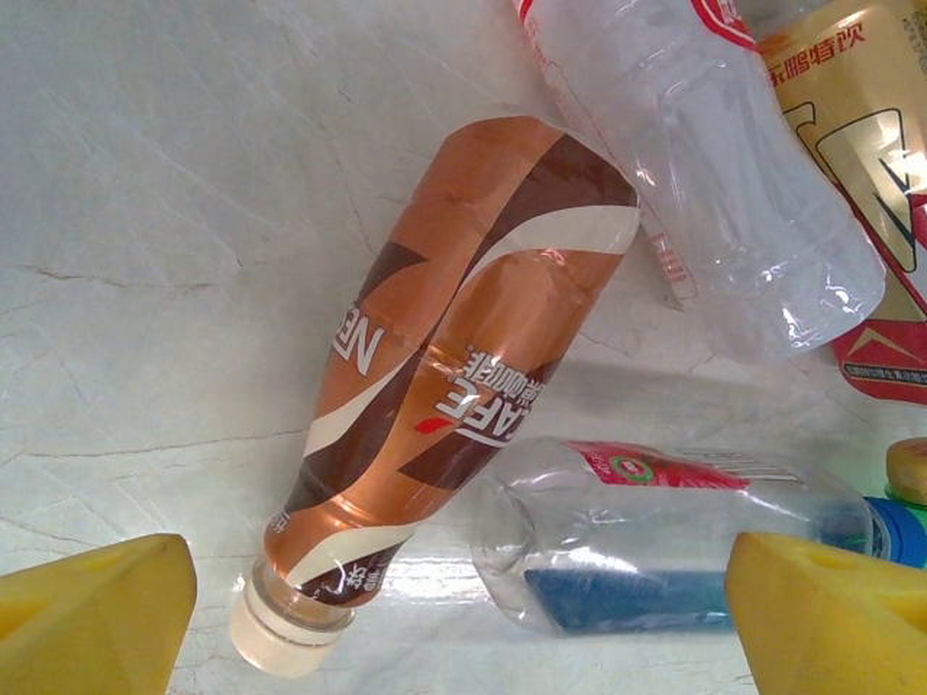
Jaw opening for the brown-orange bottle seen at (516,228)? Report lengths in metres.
0.050

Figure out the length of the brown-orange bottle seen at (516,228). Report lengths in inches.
6.3

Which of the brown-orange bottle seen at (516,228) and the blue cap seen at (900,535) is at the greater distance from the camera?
blue cap

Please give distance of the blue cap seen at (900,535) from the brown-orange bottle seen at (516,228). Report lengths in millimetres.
185

